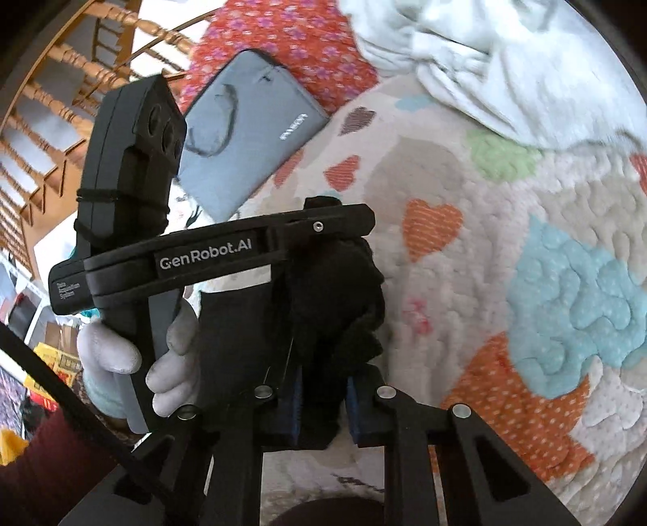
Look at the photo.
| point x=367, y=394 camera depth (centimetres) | 8 |
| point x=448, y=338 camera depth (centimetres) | 12 |
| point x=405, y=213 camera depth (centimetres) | 19 |
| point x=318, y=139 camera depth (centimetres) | 40 |
